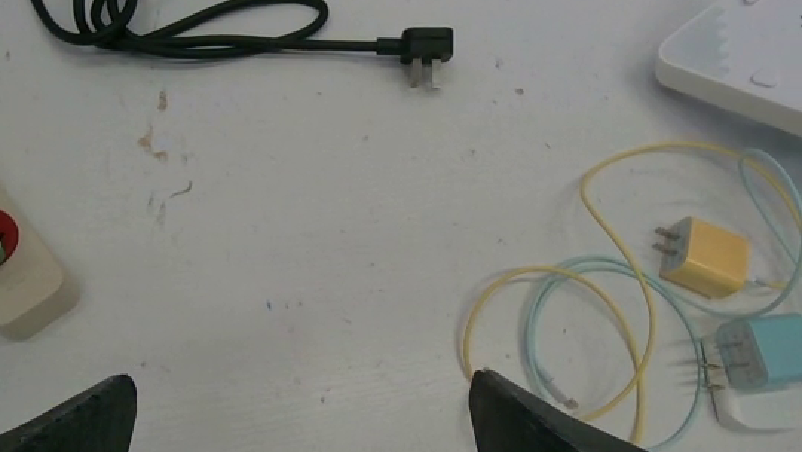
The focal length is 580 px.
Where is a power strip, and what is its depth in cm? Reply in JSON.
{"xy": [734, 58], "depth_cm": 41.7}
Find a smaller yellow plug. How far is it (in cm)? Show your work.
Location: (704, 257)
Endpoints: (688, 287), (714, 226)
Size in the image = sqrt((714 - 688)^2 + (287 - 226)^2) = 66 px
Physical size: about 4.4 cm
Depth = focal length * physical size / size in the image = 580 * 4.4 / 66 = 38.7 cm
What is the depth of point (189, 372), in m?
0.321
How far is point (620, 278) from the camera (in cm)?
38.7
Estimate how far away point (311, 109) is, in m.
0.390
